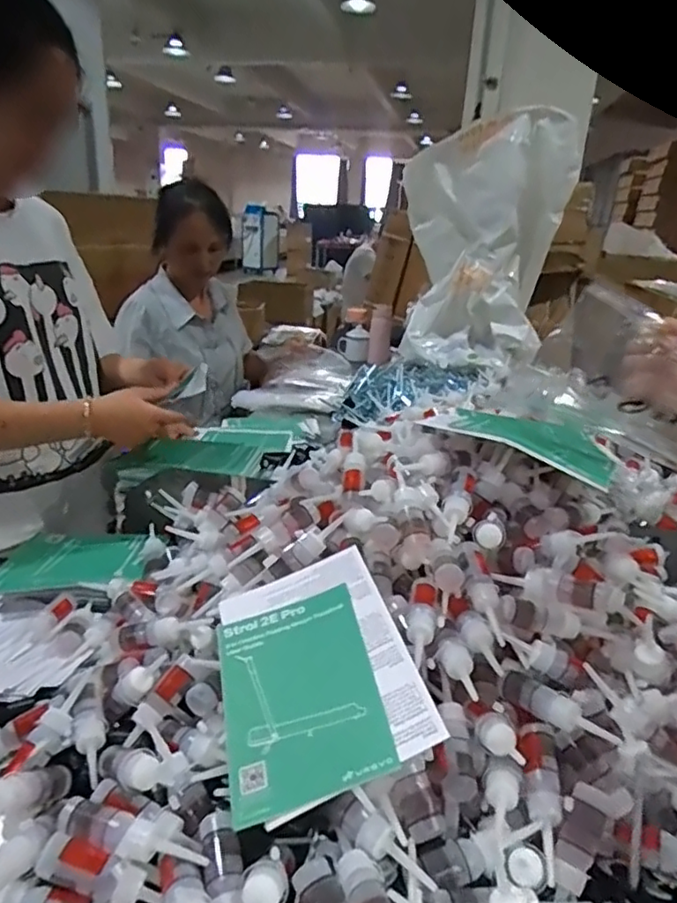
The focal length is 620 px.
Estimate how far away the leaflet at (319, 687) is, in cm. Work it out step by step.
Opposite edges: (231, 818), (443, 721)
Actual size ≈ 19.5 cm
Size in pixels = sqrt((443 - 231)^2 + (818 - 721)^2) = 233 px
Distance from the camera = focal length * actual size / size in pixels = 620 * 19.5 / 233 = 51.9 cm
